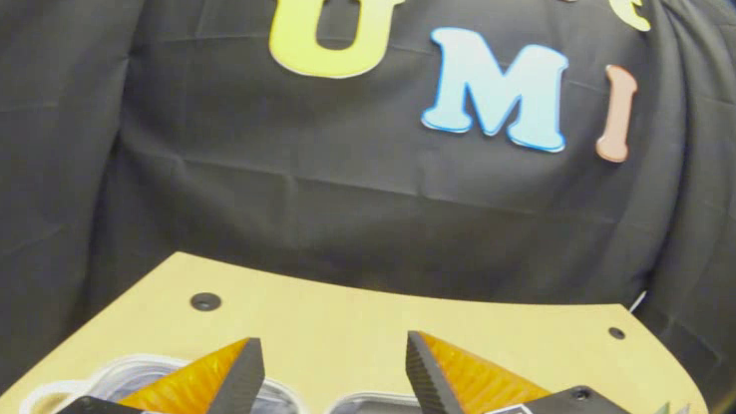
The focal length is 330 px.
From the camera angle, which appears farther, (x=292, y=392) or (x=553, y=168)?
(x=553, y=168)

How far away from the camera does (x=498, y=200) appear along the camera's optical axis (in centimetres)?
83.0

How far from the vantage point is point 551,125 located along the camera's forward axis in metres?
0.773

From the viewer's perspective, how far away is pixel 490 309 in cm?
67.4

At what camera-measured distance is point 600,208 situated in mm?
821

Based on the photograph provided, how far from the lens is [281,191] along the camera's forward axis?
2.796 ft

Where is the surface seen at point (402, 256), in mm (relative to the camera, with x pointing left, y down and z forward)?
(-98, 158, 880)

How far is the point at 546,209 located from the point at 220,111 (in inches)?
38.87

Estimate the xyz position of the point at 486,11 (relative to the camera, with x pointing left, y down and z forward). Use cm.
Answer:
(-35.2, -61.3, 69.2)

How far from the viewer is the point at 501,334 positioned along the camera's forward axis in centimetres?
57.2

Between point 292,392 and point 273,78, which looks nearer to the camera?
point 292,392

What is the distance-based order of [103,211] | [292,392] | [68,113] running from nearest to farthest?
[292,392] → [68,113] → [103,211]

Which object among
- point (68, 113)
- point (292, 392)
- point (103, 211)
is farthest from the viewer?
point (103, 211)

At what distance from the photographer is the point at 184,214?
0.894m

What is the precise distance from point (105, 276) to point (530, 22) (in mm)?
1751

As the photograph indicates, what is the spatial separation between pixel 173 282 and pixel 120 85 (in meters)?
0.847

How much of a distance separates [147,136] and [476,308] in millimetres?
1101

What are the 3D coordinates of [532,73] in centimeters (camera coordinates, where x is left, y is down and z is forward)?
(-46.8, -41.4, 73.2)

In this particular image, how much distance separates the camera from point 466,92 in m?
0.764

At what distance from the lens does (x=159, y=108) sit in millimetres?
796

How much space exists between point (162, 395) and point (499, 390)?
115 millimetres

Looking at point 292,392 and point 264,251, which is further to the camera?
point 264,251

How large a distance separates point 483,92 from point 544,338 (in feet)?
2.271
